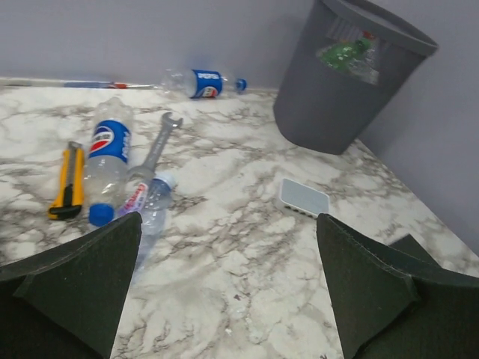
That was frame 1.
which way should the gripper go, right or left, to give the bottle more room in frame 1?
Right
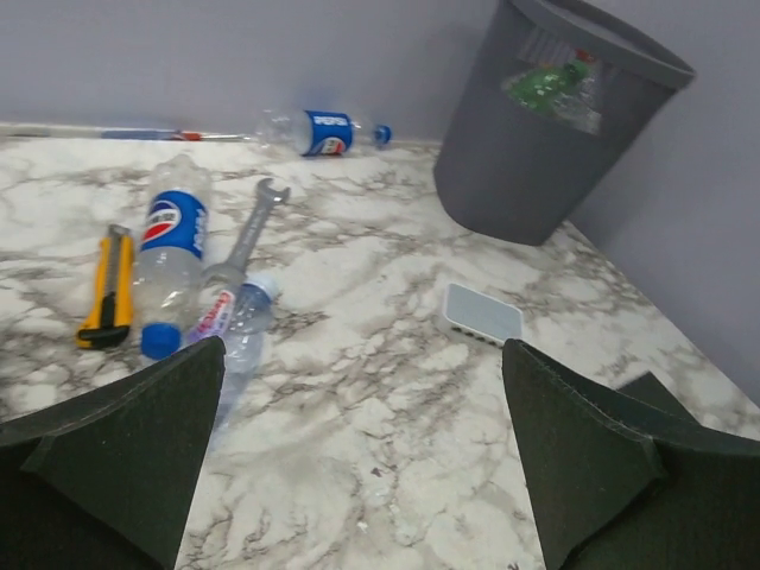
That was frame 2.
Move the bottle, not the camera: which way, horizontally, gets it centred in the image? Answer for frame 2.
Right
